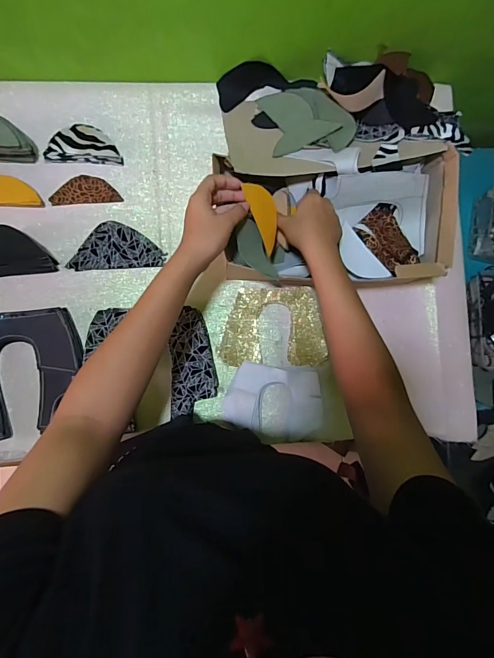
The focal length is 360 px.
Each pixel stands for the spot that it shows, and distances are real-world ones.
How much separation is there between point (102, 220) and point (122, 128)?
0.157 meters

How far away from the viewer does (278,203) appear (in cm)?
55.9

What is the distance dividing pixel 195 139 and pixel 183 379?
15.54 inches

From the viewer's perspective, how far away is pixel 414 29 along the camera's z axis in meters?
0.522

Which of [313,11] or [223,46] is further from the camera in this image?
[223,46]

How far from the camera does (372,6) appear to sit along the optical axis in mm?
485

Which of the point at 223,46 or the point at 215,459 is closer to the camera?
the point at 215,459

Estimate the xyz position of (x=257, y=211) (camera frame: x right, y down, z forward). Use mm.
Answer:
(13, -154, 474)

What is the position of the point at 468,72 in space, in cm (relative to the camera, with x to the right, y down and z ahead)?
(38.1, -44.1, 62.2)

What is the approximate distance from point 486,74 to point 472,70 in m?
0.031

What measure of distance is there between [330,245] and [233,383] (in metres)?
0.257

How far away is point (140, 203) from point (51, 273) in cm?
17.8

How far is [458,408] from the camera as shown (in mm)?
609

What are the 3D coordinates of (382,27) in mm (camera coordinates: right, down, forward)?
(195, -434, 520)

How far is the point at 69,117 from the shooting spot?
0.586 m

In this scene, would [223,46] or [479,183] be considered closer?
[223,46]

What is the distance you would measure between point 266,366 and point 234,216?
24.6 centimetres

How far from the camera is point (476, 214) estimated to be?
29.45 inches

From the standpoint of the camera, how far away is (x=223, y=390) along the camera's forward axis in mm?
588

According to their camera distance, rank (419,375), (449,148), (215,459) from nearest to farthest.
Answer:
(215,459), (449,148), (419,375)

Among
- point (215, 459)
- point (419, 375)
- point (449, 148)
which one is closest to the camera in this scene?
point (215, 459)

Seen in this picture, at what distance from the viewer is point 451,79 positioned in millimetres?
627

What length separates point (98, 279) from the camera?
57.3 cm
